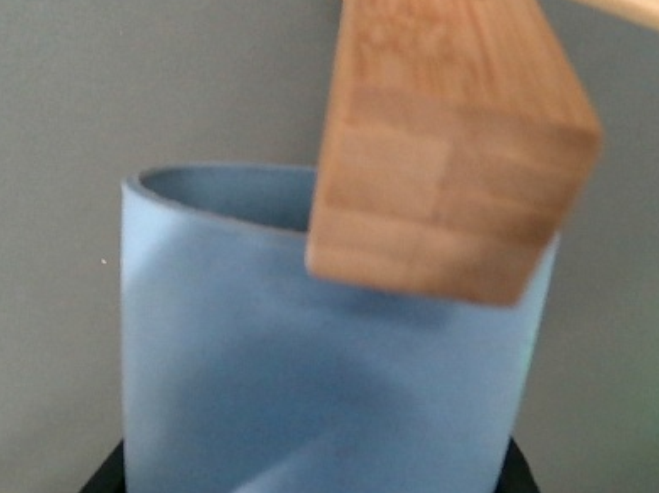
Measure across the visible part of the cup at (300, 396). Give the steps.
Real size ~ 6.8 cm
Edge pixels: (124, 396), (519, 396)
Size in the image = 519 - 124 = 395 px
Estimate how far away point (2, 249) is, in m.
0.534
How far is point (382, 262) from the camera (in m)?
0.076
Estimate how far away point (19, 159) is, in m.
0.478
